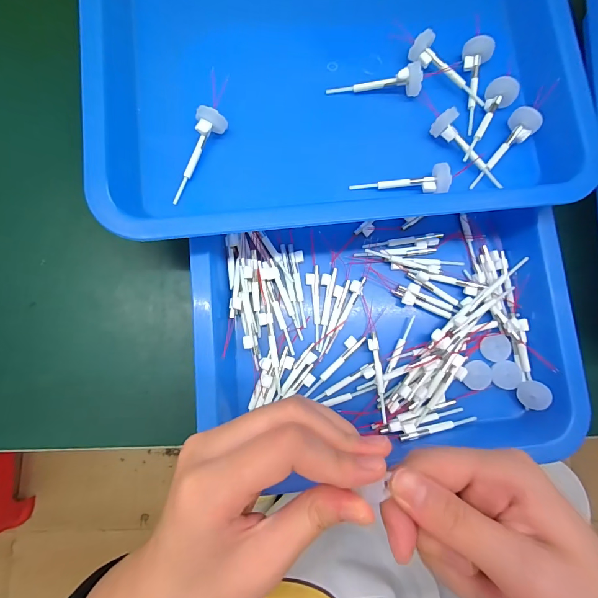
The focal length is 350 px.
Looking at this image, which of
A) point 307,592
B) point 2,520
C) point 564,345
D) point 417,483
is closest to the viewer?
point 417,483

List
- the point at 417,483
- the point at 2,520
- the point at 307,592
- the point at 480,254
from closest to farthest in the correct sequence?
1. the point at 417,483
2. the point at 480,254
3. the point at 307,592
4. the point at 2,520

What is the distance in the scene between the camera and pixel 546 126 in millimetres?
248

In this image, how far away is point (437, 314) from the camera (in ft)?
0.863

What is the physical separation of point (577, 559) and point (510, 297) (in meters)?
0.179

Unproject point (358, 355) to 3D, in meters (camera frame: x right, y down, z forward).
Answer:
(0.044, 0.042, 0.257)

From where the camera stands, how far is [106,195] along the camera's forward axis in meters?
0.207

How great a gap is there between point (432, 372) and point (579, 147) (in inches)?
7.07

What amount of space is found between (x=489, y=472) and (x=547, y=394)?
13.5 cm

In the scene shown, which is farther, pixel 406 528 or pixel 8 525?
pixel 8 525

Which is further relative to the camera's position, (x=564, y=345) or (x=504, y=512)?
(x=564, y=345)

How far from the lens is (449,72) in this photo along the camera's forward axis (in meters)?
0.249

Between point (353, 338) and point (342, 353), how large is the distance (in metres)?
0.014

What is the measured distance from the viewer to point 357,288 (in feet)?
0.860

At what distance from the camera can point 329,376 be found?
0.255m

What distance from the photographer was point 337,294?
26.4cm

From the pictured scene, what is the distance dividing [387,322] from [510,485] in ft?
0.449

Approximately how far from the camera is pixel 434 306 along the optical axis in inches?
10.38

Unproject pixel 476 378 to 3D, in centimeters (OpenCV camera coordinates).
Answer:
(13.1, 5.9, 25.7)

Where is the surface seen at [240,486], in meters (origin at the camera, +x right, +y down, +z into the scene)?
(-0.022, 0.070, 0.130)

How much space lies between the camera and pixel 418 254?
0.888 ft

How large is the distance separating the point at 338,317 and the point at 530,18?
0.262 metres

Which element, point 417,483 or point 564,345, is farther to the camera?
point 564,345
